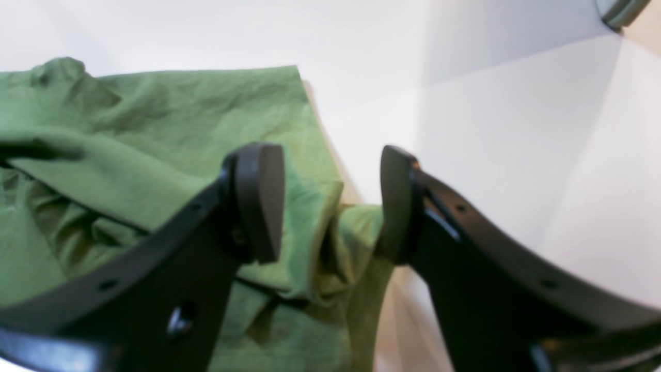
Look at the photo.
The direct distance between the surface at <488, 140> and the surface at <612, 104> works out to 0.11 meters.
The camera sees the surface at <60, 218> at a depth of 0.17 meters.
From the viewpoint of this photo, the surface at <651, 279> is 0.18 meters away.
